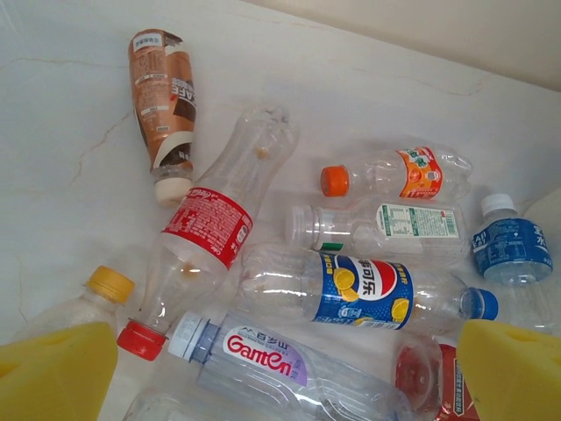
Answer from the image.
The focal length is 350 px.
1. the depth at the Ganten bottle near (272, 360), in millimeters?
The Ganten bottle near (272, 360) sits about 235 millimeters away.
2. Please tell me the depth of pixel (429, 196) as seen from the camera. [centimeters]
34.2 centimeters or so.
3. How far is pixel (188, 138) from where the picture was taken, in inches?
Close to 12.5 inches.
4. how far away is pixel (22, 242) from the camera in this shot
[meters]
I'd say 0.279 meters.
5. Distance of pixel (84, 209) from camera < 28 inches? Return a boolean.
True
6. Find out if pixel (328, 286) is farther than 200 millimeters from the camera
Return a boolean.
True
